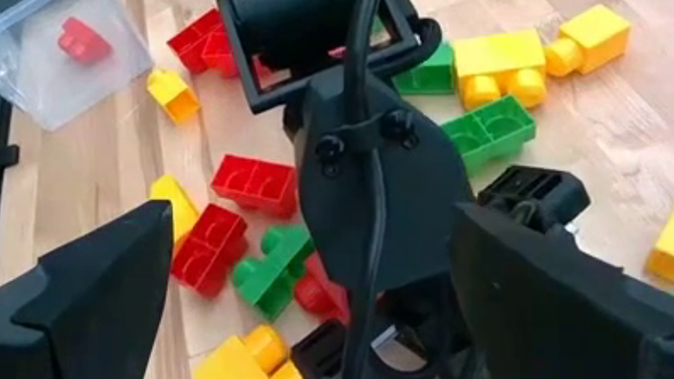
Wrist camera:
From the end effector fingertips to the green block at pixel [491, 131] it is 32.0 cm.
